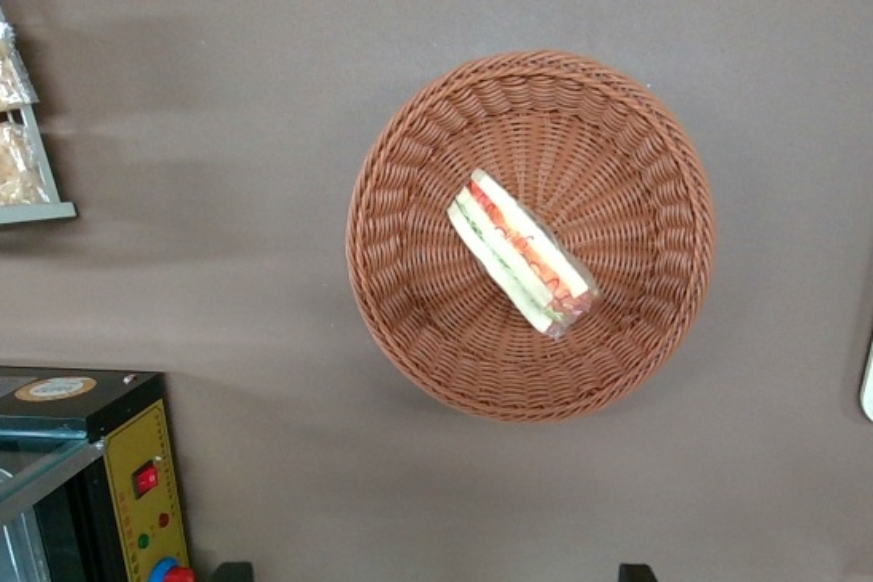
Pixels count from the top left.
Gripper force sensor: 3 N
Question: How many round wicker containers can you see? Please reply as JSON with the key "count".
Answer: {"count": 1}

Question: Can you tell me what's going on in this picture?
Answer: A wrapped sandwich lies in a round brown wicker basket on a grey surface, with part of a black and yellow machine and a rack of clear packages at the left edge.

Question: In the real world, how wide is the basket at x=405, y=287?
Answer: ~29.1 centimeters

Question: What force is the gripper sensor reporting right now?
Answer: The gripper force sensor reads 3 N.

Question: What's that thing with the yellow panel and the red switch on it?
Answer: A black machine with a control panel

